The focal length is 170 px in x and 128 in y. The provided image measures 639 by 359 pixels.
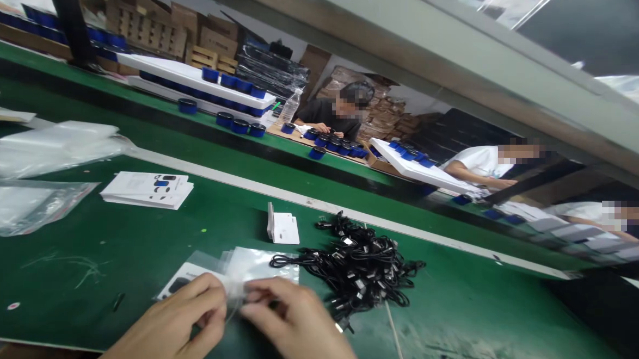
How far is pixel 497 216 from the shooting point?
1.139 m

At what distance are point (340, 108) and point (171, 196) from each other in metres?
0.978

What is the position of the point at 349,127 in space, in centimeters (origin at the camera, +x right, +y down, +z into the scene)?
(19.7, -46.5, 115.5)

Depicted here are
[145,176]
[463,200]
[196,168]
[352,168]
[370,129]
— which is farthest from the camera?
[370,129]

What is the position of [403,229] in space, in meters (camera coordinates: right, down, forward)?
(0.232, 0.185, 0.527)

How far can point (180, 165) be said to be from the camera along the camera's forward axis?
34.6 cm

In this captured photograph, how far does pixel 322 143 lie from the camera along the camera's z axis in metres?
0.822

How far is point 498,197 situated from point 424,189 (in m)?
0.619

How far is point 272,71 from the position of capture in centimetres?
208.1

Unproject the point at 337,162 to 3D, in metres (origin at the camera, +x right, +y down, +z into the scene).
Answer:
(0.073, -0.102, 0.754)

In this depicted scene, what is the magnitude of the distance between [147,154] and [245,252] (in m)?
0.350

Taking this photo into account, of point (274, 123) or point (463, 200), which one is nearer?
point (274, 123)

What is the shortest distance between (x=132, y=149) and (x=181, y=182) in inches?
6.40

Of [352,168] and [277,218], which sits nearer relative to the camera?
[277,218]

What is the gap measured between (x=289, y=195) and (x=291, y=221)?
9.3cm

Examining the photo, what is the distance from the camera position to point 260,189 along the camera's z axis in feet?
1.307

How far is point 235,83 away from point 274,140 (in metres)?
0.332

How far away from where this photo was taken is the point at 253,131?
64.8 centimetres

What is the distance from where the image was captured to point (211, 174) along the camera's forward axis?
366mm

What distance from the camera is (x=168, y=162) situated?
0.339 meters

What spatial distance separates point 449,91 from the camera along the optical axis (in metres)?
0.576

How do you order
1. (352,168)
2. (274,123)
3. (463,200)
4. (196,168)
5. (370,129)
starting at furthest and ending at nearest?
(370,129), (463,200), (274,123), (352,168), (196,168)
